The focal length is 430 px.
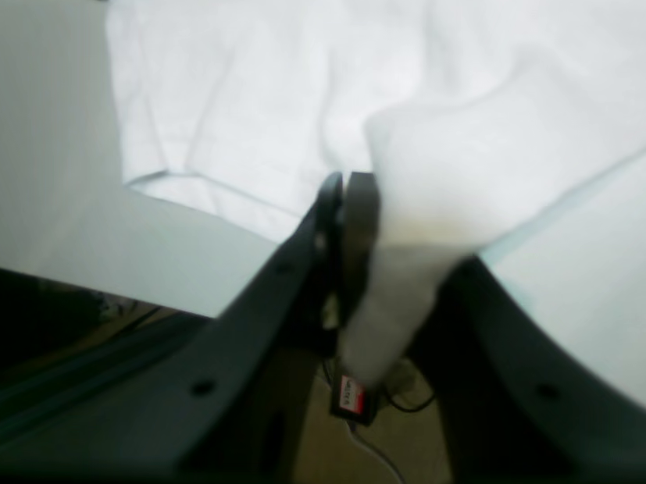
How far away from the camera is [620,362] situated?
11.1cm

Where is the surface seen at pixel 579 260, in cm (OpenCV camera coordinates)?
(7.1, 0.5, 11.1)

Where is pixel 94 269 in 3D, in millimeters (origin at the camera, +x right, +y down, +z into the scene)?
(-93, 11, 189)

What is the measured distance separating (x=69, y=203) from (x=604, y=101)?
0.648ft

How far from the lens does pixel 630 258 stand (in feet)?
0.346

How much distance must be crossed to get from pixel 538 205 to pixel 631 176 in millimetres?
24

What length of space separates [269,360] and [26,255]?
18.5 cm

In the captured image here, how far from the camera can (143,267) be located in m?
0.178

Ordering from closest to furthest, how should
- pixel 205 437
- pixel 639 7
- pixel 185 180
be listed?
pixel 205 437 < pixel 639 7 < pixel 185 180

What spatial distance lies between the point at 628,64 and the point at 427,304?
82mm

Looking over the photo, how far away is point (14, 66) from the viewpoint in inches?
7.40

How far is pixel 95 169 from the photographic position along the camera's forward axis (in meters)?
0.180

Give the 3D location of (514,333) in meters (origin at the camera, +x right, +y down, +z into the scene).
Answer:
(0.032, 0.015, 0.067)

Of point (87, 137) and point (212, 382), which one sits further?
point (87, 137)

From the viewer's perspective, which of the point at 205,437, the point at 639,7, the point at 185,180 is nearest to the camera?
the point at 205,437

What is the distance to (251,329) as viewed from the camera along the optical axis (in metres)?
0.072

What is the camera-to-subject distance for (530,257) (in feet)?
0.380

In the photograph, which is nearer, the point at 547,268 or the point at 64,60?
the point at 547,268

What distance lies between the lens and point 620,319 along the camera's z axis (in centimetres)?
10.9

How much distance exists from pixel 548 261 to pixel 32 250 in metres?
0.209

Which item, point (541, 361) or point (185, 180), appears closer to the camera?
point (541, 361)

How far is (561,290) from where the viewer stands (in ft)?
0.375
